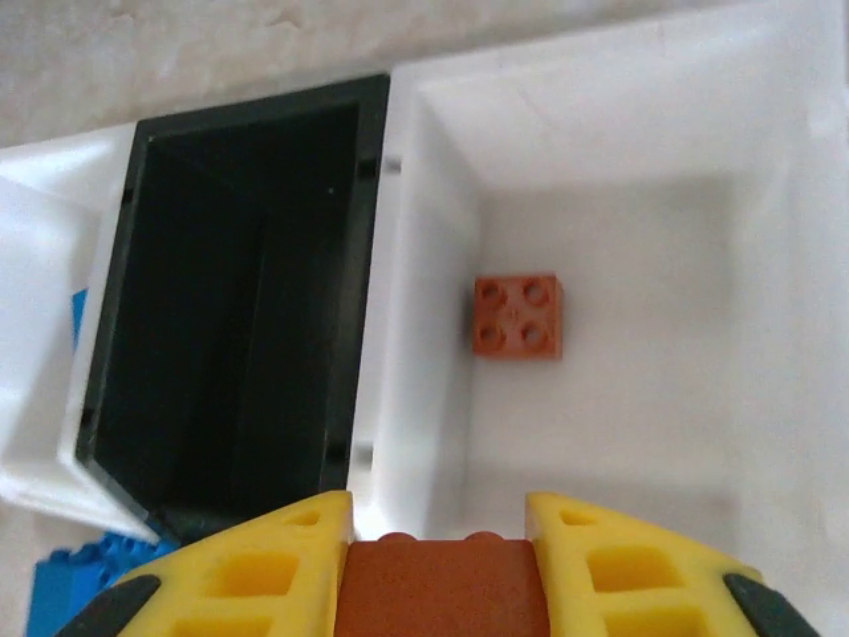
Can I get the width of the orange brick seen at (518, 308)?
Edge to edge, the orange brick seen at (518, 308) spans 3.2 centimetres.

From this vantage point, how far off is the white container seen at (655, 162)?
The photo places the white container seen at (655, 162) at a depth of 19.1 centimetres.

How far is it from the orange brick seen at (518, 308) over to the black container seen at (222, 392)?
The distance separating the orange brick seen at (518, 308) and the black container seen at (222, 392) is roughly 14.9 centimetres.

